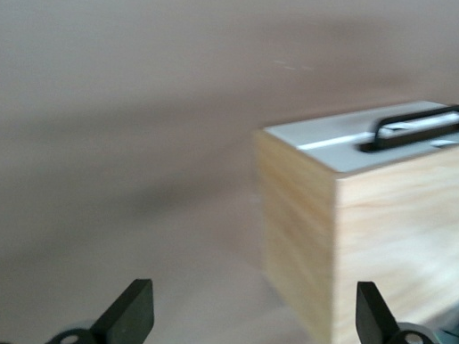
[request] For this image, determine the depth of the handle located at (379, 143).
[reply] 16.5 in
[request] Sideways adjustment for the handle located at (379, 143)?
[reply] 5.2 in to the right
